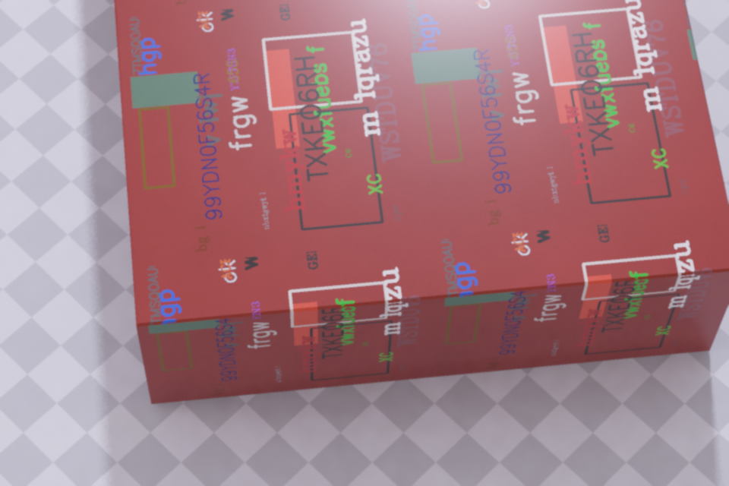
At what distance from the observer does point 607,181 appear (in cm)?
68.9

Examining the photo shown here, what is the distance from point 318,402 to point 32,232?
122 mm

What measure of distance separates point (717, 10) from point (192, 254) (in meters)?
0.246

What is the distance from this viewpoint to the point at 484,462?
2.343ft

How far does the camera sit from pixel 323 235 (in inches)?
26.68

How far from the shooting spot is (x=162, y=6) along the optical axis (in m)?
0.716

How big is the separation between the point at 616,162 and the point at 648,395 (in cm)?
8.8

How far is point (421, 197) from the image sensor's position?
0.685 metres

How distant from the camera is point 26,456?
71.2cm

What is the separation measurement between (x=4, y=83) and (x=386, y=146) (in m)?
0.168

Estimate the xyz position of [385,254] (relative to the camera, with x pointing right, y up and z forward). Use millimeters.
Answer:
(7, -4, 675)

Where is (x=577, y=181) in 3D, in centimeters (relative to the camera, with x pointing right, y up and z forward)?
(7.0, 2.0, 68.8)

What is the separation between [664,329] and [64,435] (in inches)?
8.21

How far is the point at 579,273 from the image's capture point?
0.673 metres

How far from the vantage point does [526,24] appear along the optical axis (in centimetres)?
71.5

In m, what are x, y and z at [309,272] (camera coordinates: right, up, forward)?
(-0.018, -0.010, 0.671)

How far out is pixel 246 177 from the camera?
68.7 cm

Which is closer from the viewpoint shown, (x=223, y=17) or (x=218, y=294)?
(x=218, y=294)

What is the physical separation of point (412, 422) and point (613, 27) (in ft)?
0.500

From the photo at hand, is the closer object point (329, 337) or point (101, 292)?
point (329, 337)
